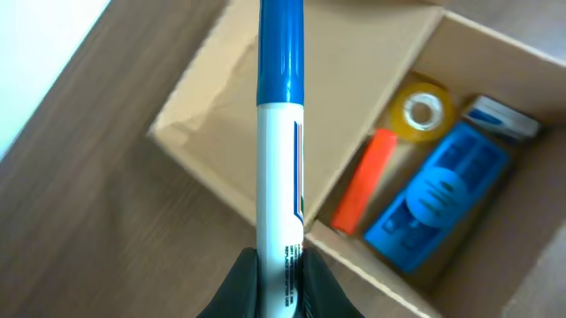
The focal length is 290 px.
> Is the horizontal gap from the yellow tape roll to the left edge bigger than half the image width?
yes
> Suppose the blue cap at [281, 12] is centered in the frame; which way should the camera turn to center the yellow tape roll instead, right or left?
right
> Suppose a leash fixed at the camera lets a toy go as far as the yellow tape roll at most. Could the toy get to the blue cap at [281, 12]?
yes
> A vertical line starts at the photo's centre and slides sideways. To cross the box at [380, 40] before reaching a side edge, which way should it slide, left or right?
right
